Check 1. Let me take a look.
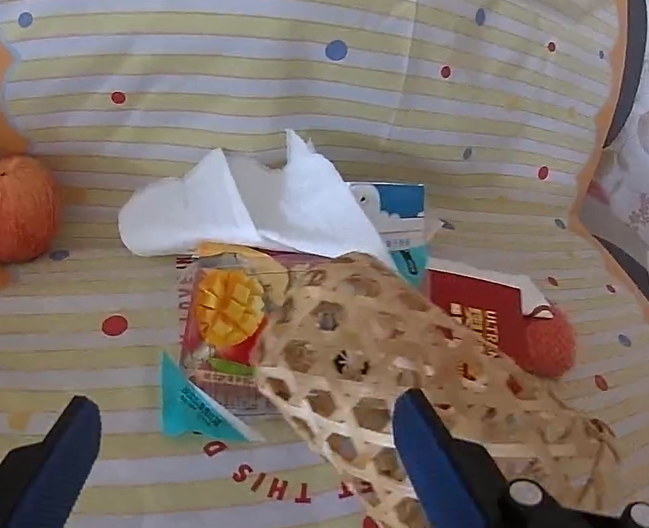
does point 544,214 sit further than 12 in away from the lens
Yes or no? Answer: yes
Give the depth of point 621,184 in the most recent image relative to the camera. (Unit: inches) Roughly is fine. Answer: 26
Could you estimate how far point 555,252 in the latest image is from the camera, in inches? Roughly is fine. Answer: 17
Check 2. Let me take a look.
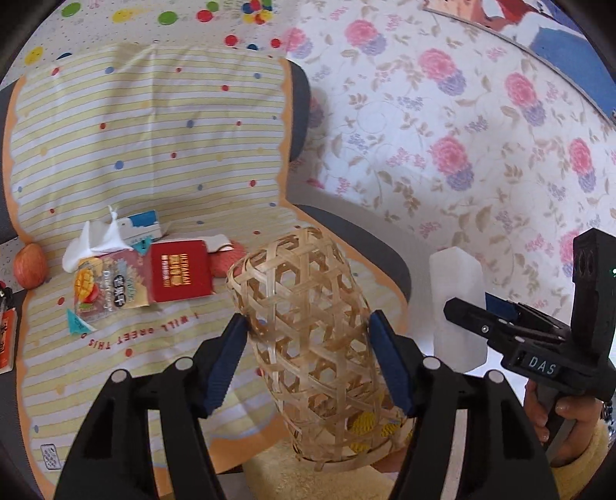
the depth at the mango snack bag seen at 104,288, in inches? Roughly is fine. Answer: 8
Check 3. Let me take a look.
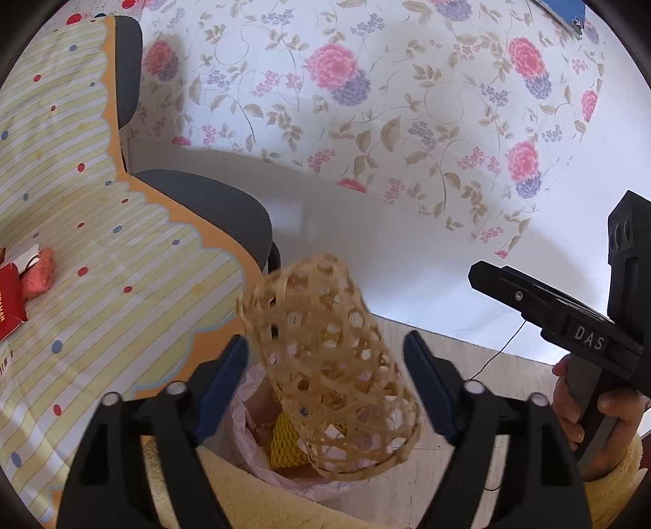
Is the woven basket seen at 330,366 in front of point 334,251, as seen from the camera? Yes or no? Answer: yes
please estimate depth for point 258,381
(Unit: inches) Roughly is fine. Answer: 14
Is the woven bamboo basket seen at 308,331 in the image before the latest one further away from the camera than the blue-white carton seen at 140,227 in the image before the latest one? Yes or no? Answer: no
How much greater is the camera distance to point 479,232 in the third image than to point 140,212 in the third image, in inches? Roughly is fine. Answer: 13
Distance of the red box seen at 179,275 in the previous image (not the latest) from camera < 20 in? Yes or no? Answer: yes
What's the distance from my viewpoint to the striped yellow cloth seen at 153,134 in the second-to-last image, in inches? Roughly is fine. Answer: 11
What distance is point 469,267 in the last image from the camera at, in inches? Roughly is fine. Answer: 26
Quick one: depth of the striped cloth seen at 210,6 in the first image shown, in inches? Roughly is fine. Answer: 9
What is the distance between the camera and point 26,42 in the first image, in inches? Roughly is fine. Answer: 8
